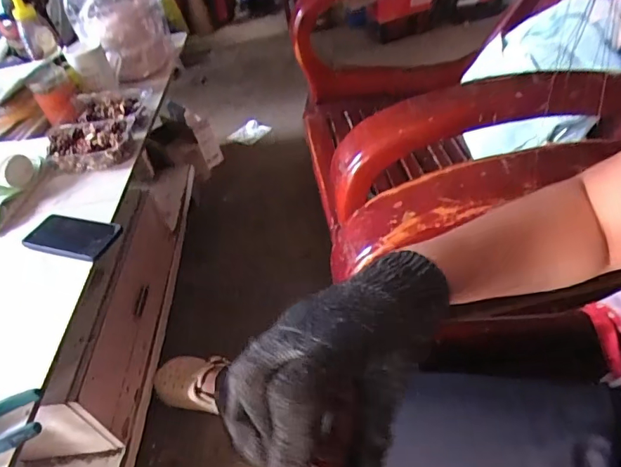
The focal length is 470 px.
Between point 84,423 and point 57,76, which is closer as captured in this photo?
point 84,423

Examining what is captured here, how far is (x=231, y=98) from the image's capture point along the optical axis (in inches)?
62.92

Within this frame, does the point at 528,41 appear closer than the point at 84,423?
No

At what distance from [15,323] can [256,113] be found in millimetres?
1130

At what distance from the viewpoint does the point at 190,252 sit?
3.822 ft

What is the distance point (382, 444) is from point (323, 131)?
0.849 meters

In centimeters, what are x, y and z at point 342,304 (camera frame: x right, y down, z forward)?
(1.8, 4.1, 26.6)

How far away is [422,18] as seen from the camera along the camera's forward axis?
1.985m

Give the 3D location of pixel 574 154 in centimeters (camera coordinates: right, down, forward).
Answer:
(26.6, -8.0, 47.0)

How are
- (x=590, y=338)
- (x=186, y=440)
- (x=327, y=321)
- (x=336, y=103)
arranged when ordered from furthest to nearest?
(x=336, y=103), (x=186, y=440), (x=590, y=338), (x=327, y=321)

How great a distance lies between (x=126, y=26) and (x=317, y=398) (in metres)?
1.013

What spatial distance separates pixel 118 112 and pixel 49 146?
5.37 inches

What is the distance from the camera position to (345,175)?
61.9 cm

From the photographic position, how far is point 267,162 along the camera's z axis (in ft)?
4.696

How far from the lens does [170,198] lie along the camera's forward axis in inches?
47.22

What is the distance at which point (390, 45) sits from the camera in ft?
6.400

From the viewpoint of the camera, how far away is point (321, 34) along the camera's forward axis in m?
2.059

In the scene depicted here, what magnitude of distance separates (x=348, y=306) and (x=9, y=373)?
0.638 m

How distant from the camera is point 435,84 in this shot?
120.6cm

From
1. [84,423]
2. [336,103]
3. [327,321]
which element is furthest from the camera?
[336,103]

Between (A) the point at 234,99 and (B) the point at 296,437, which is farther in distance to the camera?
(A) the point at 234,99

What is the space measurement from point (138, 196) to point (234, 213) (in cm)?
27.9

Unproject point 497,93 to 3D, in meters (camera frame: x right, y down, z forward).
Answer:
(0.237, -0.177, 0.589)
